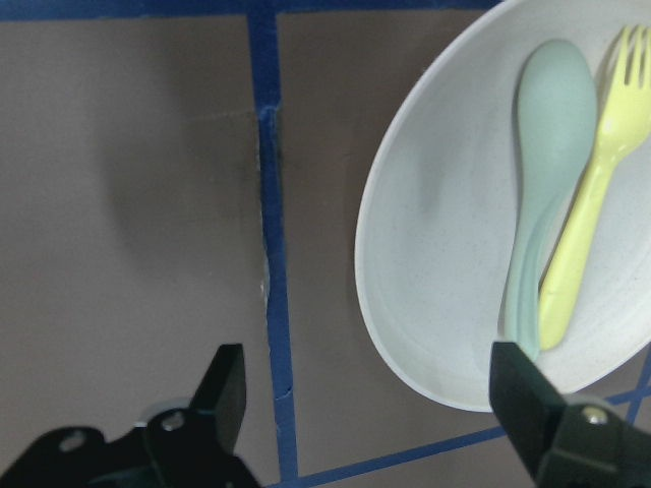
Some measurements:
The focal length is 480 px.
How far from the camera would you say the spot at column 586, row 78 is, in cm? It's 19.5 centimetres away.
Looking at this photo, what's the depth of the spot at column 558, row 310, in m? Its depth is about 0.240 metres.
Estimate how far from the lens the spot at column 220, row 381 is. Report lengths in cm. It's about 12.2 centimetres away.
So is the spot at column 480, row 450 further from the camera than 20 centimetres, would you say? Yes
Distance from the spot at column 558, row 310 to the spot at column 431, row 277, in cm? roughly 7.3 centimetres
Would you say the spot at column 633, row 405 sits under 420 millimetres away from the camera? Yes
